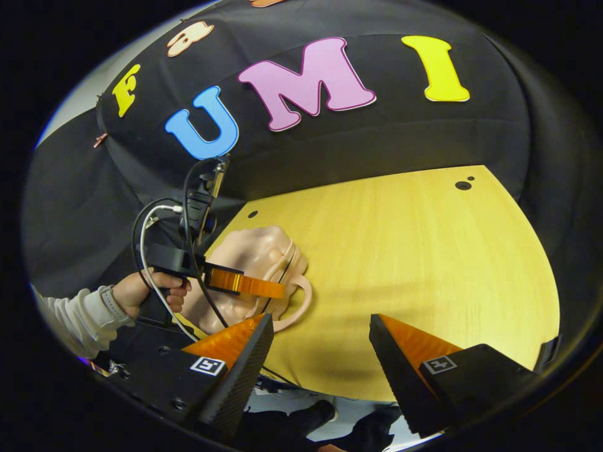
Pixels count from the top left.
[request] In this photo, does the point at (271, 152) lie less than 100 cm from the point the shot was taken from?
[reply] Yes.
[request] What distance separates the point at (355, 176) from the camera?
[reply] 74.4 cm.
[request] What's the spatial distance between the point at (465, 245) and the point at (371, 147)?
[reply] 46.8 cm.
